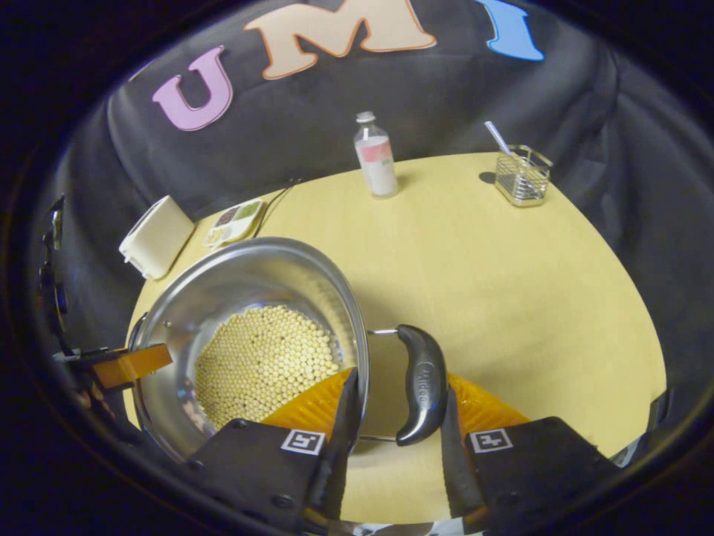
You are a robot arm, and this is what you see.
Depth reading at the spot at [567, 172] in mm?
505
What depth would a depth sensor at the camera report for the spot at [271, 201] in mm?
605
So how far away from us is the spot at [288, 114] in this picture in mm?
460
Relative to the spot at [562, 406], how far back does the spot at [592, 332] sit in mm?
38
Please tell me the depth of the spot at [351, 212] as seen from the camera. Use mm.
467
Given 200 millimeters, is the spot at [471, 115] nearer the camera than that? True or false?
False
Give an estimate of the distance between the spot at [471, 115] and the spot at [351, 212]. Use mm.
430
